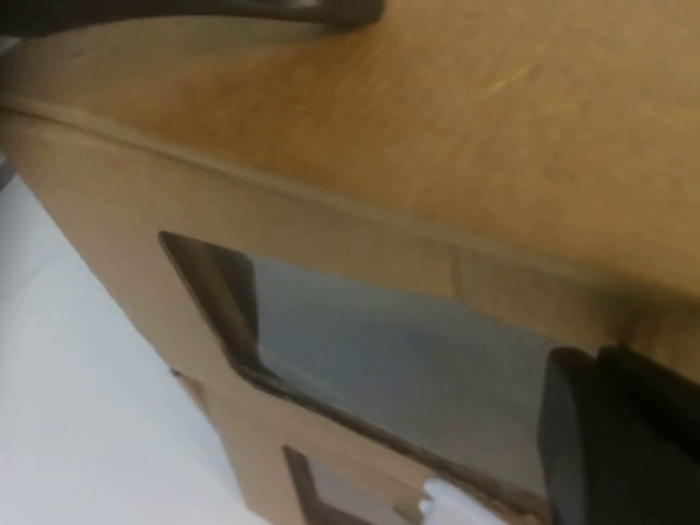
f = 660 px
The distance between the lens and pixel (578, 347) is 0.121 meters.
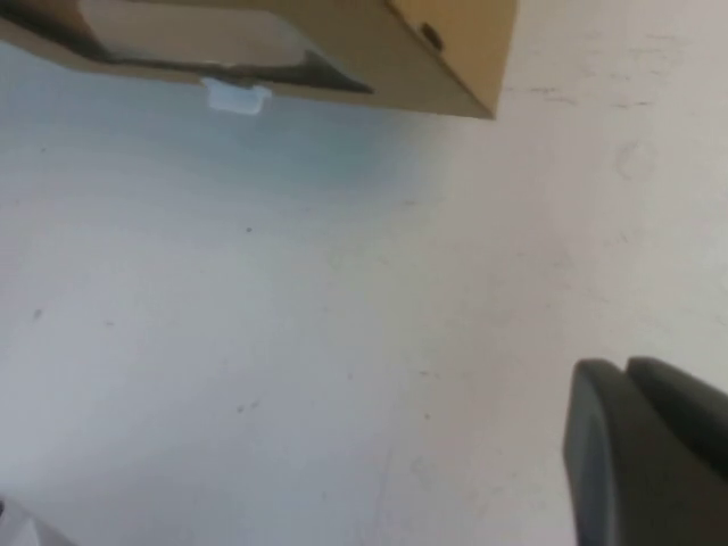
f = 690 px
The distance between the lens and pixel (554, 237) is 0.383 meters.
